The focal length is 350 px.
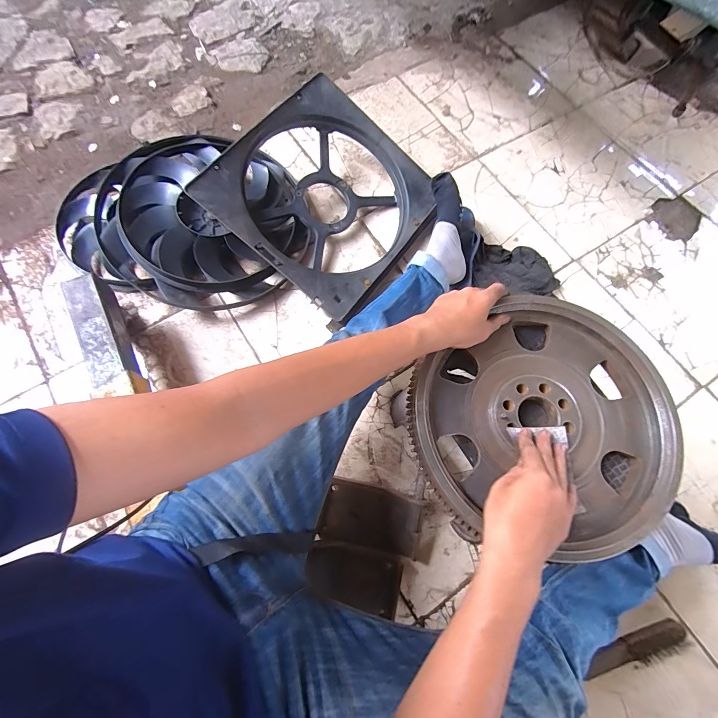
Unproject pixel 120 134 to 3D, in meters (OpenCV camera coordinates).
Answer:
(-0.653, -0.616, 0.968)

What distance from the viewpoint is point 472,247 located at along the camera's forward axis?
851 mm

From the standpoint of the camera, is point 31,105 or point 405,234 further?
point 31,105

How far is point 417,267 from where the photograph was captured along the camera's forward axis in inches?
30.31

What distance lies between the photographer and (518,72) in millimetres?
1118

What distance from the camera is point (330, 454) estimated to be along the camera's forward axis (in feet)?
1.77

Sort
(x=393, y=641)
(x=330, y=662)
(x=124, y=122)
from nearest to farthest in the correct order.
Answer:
(x=330, y=662), (x=393, y=641), (x=124, y=122)

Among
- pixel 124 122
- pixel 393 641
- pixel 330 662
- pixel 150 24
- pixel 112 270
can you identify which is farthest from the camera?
pixel 150 24

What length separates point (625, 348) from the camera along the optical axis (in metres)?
0.45

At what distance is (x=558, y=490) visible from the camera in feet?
1.15

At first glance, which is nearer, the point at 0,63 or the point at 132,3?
the point at 0,63

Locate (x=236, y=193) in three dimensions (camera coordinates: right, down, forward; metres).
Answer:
(-0.263, -0.356, 0.760)

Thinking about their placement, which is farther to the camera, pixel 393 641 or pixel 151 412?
pixel 393 641

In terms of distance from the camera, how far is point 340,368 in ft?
1.09

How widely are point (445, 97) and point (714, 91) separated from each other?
865 millimetres

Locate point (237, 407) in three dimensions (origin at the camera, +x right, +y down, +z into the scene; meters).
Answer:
(-0.094, 0.037, 0.275)

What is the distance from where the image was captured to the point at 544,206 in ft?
3.19

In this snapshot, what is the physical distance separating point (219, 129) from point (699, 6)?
102.6cm

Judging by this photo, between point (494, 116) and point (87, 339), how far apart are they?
3.959ft

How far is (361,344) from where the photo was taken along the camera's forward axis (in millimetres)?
362

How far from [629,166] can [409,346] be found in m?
1.10

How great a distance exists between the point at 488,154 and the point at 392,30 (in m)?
0.56

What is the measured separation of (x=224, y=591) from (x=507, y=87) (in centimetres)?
144.2
